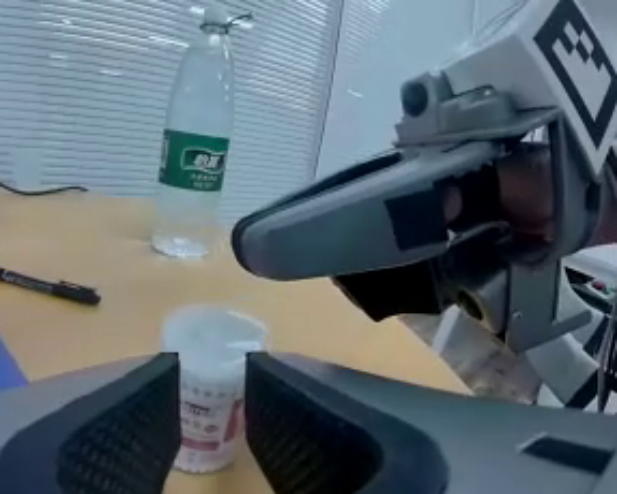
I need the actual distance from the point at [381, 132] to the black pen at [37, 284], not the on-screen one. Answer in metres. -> Approx. 1.377 metres
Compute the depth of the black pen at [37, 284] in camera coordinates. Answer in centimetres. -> Approx. 23.1 centimetres
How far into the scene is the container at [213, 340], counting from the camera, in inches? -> Approx. 5.8 inches
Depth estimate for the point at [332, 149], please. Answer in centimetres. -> Approx. 120.6 centimetres
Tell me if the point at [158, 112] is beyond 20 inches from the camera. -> Yes
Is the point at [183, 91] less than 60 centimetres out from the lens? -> Yes
